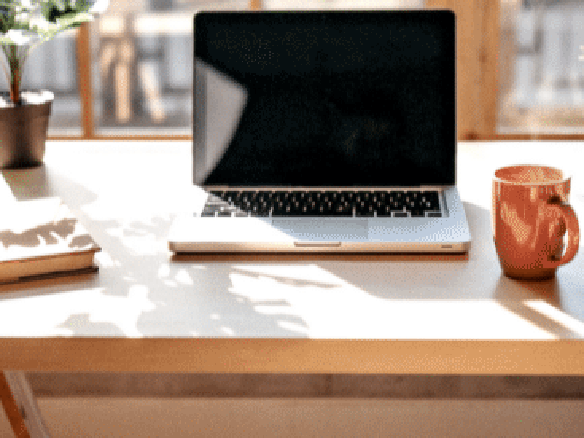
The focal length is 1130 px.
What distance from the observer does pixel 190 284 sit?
1479mm

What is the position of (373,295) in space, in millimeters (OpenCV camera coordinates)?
(101, 95, 1427)

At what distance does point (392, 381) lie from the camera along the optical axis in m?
2.68

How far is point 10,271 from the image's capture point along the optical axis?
147 centimetres

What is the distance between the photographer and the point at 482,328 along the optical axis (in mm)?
1317

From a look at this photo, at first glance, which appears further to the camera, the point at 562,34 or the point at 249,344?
the point at 562,34

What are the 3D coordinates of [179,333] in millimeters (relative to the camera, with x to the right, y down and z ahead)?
(-131, 132, 1321)

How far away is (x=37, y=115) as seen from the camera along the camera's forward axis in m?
1.98

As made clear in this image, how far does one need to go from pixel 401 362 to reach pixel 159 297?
33 centimetres

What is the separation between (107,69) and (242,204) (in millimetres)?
936

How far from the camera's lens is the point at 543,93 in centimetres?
251

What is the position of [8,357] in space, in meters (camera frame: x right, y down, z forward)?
(-0.33, 0.16, 1.33)

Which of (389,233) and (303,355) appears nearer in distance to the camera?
(303,355)

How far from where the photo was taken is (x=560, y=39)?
2.47 metres

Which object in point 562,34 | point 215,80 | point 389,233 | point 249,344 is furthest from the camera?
point 562,34

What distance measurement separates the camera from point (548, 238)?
4.73 feet

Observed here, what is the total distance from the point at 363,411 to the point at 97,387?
2.07ft

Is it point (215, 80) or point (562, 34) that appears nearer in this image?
point (215, 80)

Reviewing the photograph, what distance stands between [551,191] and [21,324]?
0.67 m

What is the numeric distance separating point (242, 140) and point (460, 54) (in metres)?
0.75

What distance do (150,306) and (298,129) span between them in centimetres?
56

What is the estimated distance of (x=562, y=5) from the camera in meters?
2.44

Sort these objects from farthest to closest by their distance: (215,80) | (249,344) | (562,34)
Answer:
(562,34)
(215,80)
(249,344)
